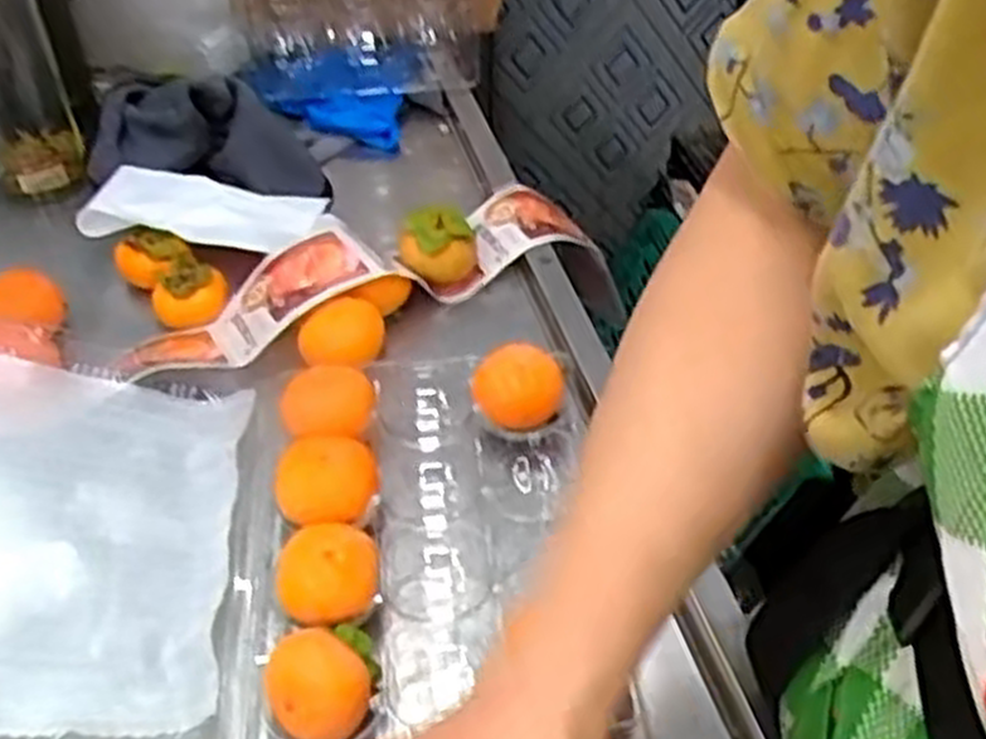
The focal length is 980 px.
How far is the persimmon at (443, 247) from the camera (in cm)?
64.6
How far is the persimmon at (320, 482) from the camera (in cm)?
50.6
